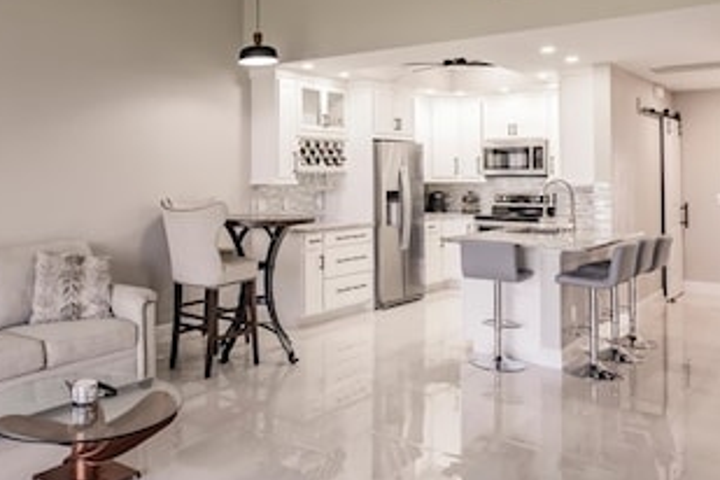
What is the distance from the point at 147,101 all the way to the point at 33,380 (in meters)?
2.59

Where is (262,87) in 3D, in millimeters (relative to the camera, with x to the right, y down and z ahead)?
(-924, -1426, 6223)

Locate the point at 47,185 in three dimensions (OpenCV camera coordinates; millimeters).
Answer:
(-2267, -391, 4672)

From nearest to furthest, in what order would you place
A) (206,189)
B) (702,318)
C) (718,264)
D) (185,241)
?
(185,241) < (206,189) < (702,318) < (718,264)

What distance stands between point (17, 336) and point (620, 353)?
4385 millimetres

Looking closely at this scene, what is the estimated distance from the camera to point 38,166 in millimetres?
4598

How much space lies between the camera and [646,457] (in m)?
3.87

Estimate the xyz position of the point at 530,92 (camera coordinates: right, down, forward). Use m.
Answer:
(1.87, -1.71, 8.11)

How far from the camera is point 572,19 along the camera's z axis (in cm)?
463

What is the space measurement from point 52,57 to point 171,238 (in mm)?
1592

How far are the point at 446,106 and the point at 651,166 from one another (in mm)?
2240

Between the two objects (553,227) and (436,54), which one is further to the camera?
(553,227)

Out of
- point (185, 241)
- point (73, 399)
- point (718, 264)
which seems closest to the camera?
point (73, 399)

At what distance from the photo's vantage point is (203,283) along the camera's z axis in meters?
4.87

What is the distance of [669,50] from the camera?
19.0 ft

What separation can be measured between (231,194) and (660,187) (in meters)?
4.80

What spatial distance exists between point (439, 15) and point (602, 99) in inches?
85.8

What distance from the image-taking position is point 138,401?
128 inches

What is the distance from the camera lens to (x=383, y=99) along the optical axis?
7430 millimetres

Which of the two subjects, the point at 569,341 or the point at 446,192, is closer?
the point at 569,341

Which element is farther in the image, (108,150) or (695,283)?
(695,283)

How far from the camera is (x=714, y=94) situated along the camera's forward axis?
8821 mm

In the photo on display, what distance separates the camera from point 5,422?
287 cm
